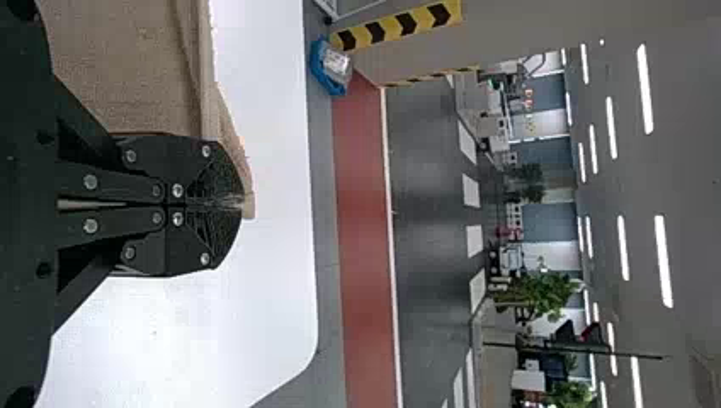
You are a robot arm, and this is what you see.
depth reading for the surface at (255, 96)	39 cm
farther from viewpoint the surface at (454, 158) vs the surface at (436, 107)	the surface at (454, 158)
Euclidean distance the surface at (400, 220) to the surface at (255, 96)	299 cm
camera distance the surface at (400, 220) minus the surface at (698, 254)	-65 cm
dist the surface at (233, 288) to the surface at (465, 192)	647 cm
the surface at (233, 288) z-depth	34 cm
